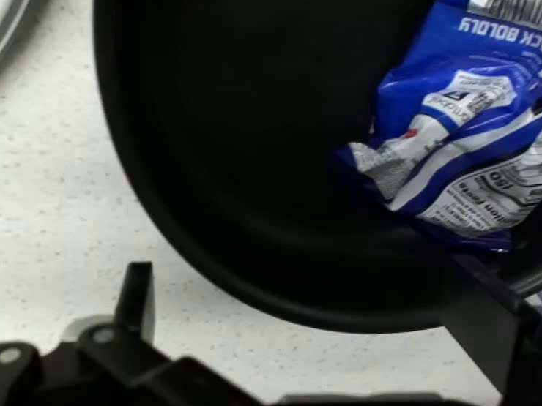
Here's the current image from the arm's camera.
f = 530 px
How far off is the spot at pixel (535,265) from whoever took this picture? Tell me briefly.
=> The range from the camera to the spot at pixel (535,265) is 0.297 m.
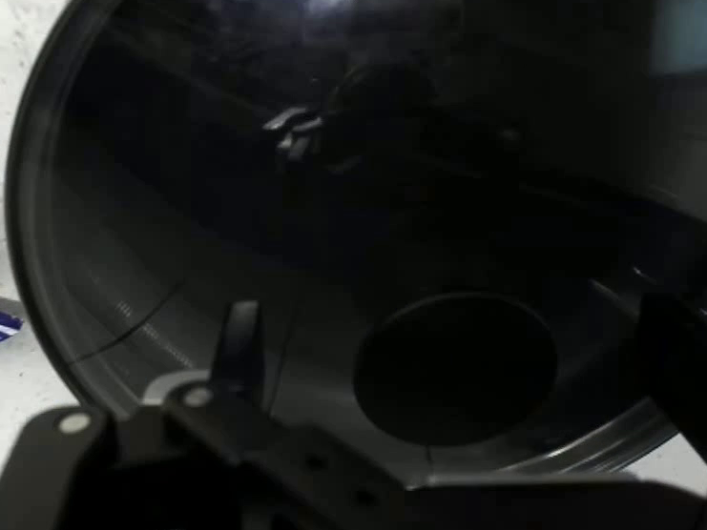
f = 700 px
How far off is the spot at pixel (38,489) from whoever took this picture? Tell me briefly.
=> The range from the camera to the spot at pixel (38,489) is 0.089 m.
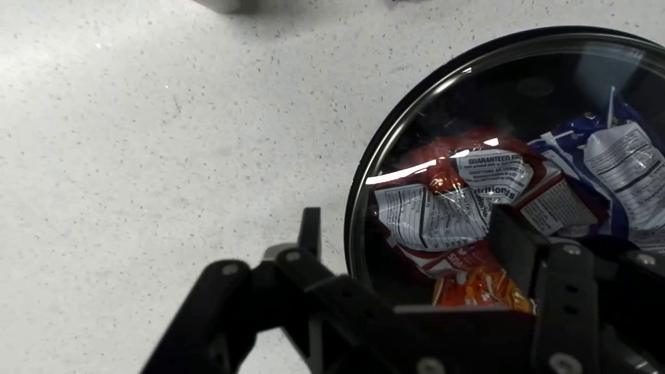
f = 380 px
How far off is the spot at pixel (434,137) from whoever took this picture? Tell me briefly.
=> The range from the camera to the spot at pixel (434,137) is 0.256 m.
